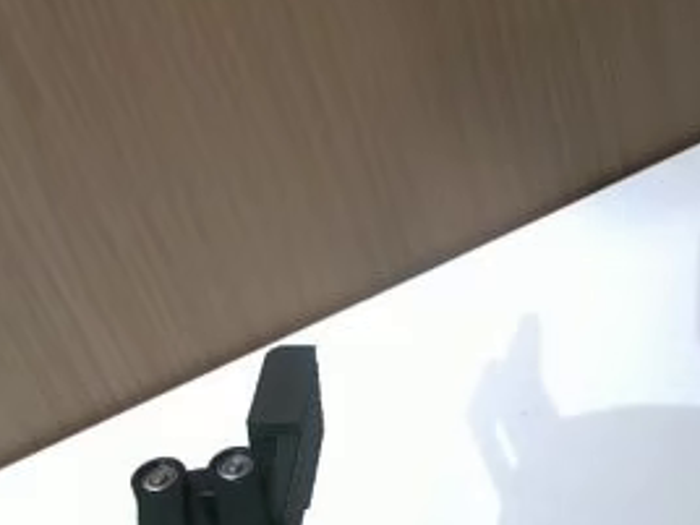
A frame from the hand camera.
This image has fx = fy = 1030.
(1) Distance from camera to the surface at (366, 489): does it exceed 500 mm? (yes/no)
Solution: No
(2) Camera distance of the surface at (643, 408)?
Solution: About 327 mm
(3) Let me know the depth of the surface at (471, 390).
Solution: About 358 mm
(4) please estimate depth for the surface at (6, 144)
Solution: About 348 mm
(5) Tell me the distance from the viewpoint to the surface at (173, 278).
Solution: About 391 mm
(6) What's the depth to the surface at (189, 366)?
Solution: About 412 mm
(7) Check whether the distance from the camera to the surface at (207, 171) exceeds 500 mm. (yes/no)
Solution: No
